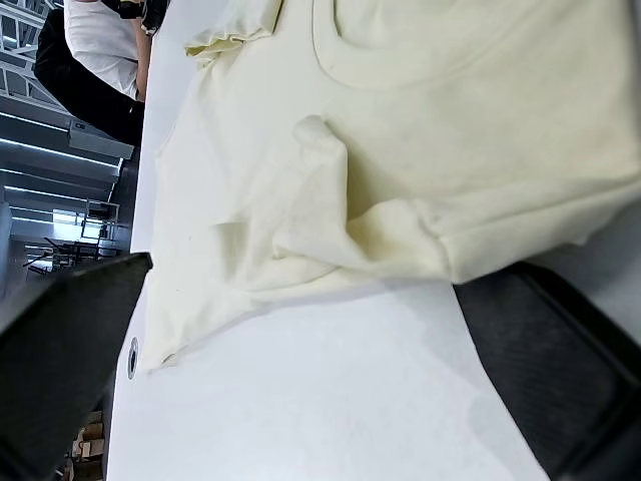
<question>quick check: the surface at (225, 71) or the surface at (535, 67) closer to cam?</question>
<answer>the surface at (535, 67)</answer>
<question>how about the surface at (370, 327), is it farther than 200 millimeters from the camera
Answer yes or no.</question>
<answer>no</answer>
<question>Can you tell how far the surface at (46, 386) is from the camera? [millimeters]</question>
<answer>59 millimeters</answer>
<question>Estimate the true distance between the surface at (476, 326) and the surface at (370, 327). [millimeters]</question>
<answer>52 millimeters</answer>
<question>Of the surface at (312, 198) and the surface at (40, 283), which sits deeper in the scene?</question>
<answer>the surface at (312, 198)</answer>
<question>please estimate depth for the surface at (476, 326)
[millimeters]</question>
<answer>67 millimeters</answer>
